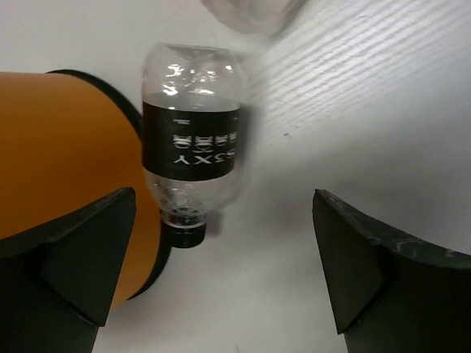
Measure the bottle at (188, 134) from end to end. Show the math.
True size: about 13.2 cm
Opposite edges: (181, 247), (195, 47)
Size in pixels = sqrt((195 - 181)^2 + (247 - 47)^2) = 200 px
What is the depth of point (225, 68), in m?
0.204
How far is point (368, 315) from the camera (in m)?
0.086
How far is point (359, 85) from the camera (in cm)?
19.2
